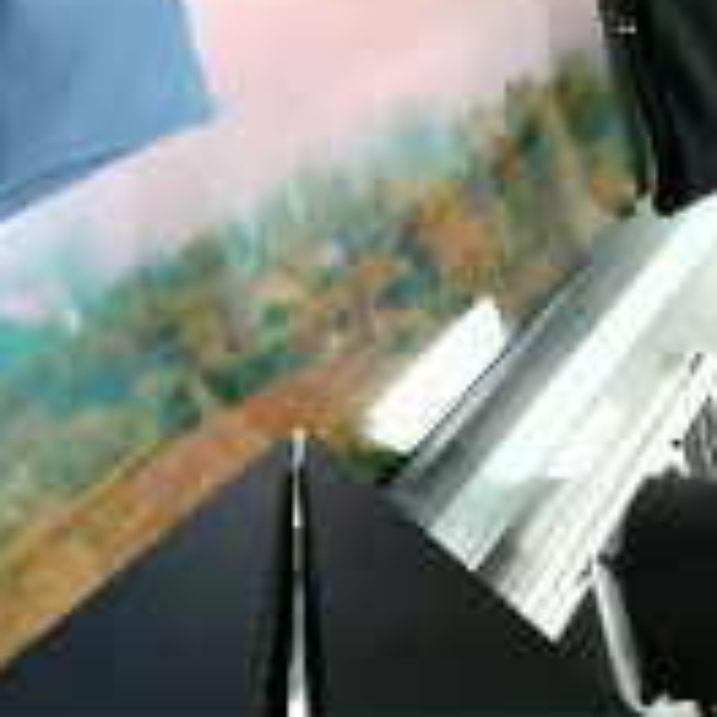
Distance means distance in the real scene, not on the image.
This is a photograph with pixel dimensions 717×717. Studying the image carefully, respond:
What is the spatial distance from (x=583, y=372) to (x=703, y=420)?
0.559 feet

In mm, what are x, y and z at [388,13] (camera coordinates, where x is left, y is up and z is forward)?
(-15, 175, 654)

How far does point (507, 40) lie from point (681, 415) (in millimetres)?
297

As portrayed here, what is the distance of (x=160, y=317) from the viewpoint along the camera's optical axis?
528 millimetres

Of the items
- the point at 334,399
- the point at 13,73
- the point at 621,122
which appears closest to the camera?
the point at 13,73

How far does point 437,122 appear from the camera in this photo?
27.40 inches

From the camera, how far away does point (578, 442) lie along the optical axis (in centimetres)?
81.7

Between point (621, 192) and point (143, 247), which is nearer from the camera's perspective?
point (143, 247)

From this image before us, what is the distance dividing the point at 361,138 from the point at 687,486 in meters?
0.328

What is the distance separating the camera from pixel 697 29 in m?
0.826

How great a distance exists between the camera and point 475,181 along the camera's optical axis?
73.0cm

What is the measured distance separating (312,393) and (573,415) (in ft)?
0.770

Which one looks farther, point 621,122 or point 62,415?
point 621,122

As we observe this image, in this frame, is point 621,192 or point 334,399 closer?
point 334,399

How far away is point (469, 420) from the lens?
731mm

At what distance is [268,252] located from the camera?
23.01 inches

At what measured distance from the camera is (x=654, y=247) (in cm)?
91.5

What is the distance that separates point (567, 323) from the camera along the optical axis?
2.701 feet

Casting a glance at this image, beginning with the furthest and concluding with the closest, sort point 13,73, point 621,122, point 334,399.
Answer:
point 621,122 → point 334,399 → point 13,73

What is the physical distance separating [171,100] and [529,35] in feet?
1.069

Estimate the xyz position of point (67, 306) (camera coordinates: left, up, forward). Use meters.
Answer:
(0.109, 0.019, 0.487)

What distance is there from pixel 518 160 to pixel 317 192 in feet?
0.652

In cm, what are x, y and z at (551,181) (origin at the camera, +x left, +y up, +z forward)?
(-11.8, 10.9, 80.5)
